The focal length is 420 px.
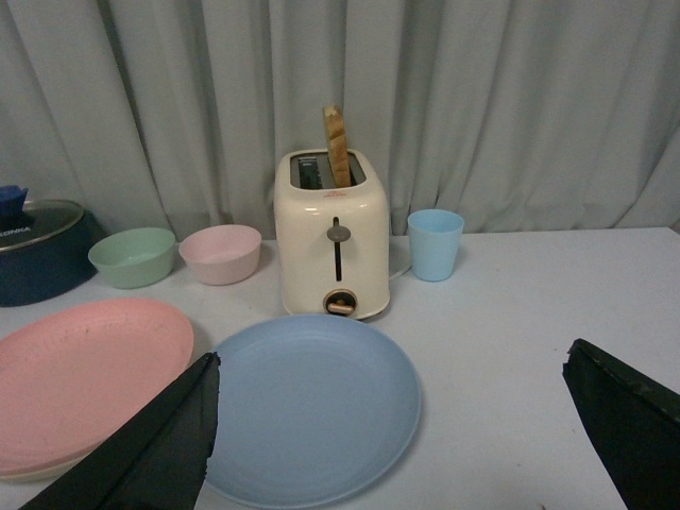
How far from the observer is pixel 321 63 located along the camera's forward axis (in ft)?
1.828

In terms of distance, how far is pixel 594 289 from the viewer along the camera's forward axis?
0.572 m

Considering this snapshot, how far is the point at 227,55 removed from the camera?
535mm

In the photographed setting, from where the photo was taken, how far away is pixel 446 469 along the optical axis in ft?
1.158

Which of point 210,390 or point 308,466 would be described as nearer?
point 210,390

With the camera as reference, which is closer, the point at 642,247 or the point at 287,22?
the point at 287,22

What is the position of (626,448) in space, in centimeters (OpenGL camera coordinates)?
(5.4, -3.6, -7.9)

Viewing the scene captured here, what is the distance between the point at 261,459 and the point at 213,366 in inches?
11.86

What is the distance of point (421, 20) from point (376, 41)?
0.070 meters

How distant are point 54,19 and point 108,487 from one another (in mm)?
631

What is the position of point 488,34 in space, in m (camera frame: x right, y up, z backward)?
(0.188, 0.287, -0.534)

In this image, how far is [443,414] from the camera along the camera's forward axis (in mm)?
401

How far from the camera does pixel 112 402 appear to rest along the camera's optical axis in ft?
1.368

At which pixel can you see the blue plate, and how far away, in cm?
(308, 407), 40.6 cm

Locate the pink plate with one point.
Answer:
[84,373]

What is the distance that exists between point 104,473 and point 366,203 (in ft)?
1.319

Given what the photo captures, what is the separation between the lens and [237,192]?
2.120 ft

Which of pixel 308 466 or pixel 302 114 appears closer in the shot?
pixel 308 466

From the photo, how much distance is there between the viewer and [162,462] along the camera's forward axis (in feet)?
0.255
